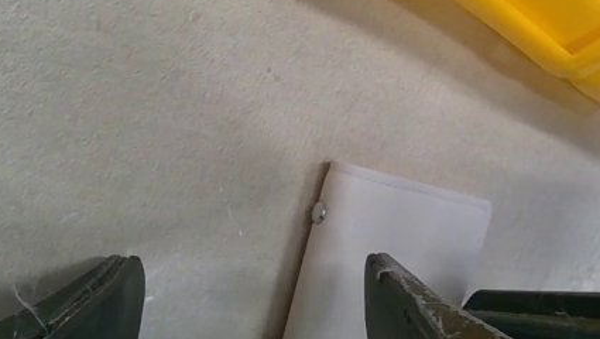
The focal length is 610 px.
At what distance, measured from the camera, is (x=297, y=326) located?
0.18m

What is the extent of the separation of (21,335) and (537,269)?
0.23 m

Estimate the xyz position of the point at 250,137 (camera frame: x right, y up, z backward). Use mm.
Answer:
(-14, 9, -165)

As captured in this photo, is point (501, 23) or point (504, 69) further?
point (504, 69)

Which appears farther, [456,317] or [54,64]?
[54,64]

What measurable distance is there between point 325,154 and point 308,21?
0.04 metres

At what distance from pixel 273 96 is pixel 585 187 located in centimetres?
17.9

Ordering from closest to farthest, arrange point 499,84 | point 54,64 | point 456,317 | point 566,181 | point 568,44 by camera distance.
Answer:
point 456,317
point 54,64
point 568,44
point 499,84
point 566,181

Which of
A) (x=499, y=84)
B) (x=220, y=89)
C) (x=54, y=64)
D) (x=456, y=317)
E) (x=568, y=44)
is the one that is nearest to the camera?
(x=456, y=317)

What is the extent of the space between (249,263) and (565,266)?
0.18 meters

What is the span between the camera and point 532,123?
243 mm

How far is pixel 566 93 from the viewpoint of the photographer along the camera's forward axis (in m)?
0.25

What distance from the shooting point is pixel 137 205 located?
0.489ft

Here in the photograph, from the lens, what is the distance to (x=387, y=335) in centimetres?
11.7

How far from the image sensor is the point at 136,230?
0.15 metres

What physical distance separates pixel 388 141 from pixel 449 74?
34 mm

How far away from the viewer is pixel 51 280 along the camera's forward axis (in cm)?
14.0

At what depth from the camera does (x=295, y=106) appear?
17.2 centimetres

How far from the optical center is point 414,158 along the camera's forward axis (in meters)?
0.21

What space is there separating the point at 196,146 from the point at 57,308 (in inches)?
2.49

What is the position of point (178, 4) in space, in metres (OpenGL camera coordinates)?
(-0.029, 0.039, -0.144)

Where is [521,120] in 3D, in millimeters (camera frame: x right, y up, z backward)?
(86, 19, -238)
